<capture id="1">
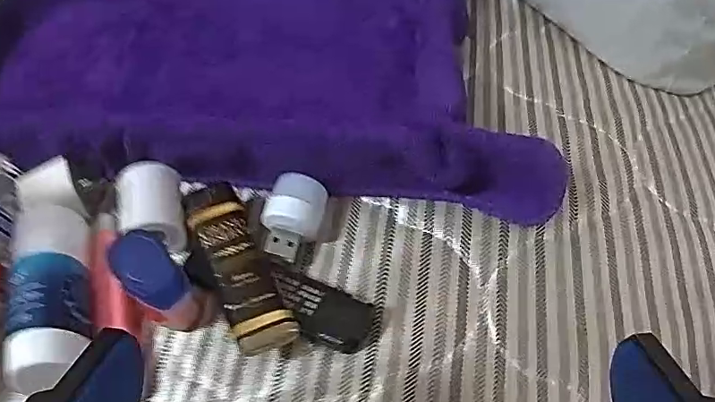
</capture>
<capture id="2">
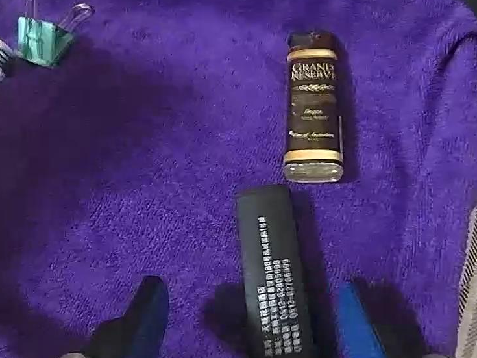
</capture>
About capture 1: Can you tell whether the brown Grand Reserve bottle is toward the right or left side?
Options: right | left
left
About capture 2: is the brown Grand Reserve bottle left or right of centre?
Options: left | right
right
